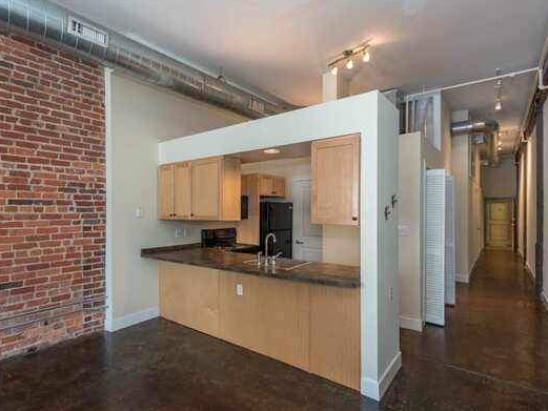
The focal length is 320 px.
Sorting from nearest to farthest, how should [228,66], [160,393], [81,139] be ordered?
1. [160,393]
2. [81,139]
3. [228,66]

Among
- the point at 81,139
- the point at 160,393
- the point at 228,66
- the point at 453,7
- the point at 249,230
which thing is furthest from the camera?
the point at 249,230

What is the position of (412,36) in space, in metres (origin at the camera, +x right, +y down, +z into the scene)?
(1.51, -1.84, 3.48)

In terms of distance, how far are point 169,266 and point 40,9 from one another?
292 centimetres

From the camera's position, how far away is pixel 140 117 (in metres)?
4.01

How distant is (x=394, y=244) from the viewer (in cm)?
288

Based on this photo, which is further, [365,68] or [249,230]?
[249,230]

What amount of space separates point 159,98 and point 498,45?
4.17 metres

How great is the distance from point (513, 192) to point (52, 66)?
13181mm

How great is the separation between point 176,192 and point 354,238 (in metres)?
2.32

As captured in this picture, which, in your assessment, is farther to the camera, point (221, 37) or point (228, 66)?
point (228, 66)

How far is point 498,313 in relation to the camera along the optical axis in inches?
179

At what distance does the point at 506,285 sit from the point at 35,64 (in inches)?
317

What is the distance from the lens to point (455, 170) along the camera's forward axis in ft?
22.3

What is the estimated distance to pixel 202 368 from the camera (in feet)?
9.59

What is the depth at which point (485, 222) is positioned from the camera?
11.9 m

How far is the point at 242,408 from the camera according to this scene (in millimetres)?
2351

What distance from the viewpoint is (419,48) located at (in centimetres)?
376

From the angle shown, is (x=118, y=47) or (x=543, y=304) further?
(x=543, y=304)

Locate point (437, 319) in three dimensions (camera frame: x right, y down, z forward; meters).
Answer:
(2.04, 1.43, 4.05)

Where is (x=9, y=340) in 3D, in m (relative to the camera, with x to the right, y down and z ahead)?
(-2.56, 1.30, 3.00)

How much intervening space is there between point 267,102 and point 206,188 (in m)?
1.86

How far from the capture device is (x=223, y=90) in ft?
13.5
